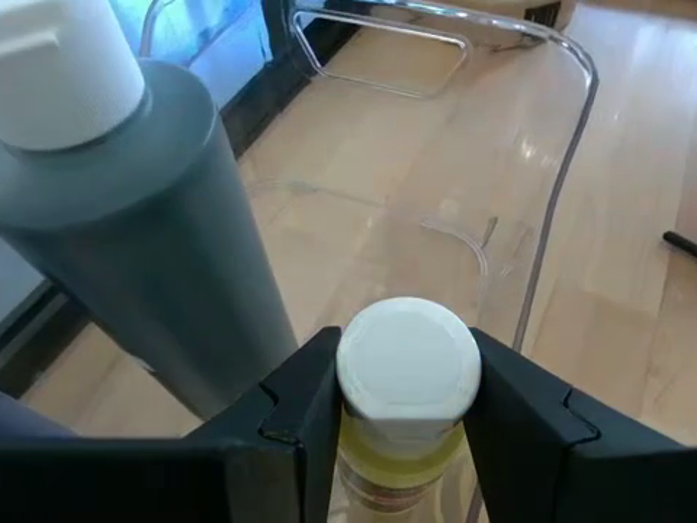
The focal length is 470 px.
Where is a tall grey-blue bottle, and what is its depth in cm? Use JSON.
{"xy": [99, 179], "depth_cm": 7.9}
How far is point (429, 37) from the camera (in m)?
0.351
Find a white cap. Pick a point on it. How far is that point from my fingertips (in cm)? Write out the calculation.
Where the fingertips would meet: at (397, 348), depth ≈ 11.0 cm
White cap: at (410, 365), depth ≈ 8.3 cm
Ahead = object depth - fingertip depth = 8.3 - 11.0 = -2.7 cm
Right of the fingertips ≈ 0.0 cm
Down from the fingertips ≈ -0.1 cm
Distance = √(ahead² + right² + down²) = √((-2.7)² + 0.0² + (-0.1)²) = 2.7 cm
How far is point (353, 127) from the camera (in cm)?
29.8
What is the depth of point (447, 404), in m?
0.080
